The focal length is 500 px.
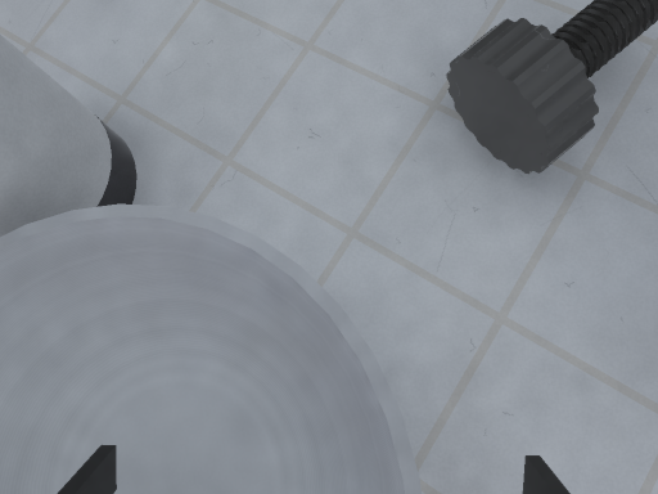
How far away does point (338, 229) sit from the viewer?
155 mm

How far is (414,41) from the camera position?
0.17 metres

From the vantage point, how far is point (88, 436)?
146 millimetres

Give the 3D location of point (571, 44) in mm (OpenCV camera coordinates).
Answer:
(63, -52, 130)

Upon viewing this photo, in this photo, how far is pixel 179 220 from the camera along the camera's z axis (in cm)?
11.3

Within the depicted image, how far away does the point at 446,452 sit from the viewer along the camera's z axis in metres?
0.13

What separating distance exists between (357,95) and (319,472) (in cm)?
11.4

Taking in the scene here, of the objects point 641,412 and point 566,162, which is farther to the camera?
point 566,162

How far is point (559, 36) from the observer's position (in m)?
0.13

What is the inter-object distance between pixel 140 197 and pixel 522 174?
0.12m

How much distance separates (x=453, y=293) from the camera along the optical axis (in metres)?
0.14

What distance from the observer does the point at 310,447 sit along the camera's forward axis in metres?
0.13

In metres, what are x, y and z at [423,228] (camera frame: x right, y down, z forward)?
(0.028, -0.006, 0.150)

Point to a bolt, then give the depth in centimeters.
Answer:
(541, 79), 11.8 centimeters

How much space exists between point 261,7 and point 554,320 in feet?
0.47

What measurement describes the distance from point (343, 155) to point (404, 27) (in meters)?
0.05
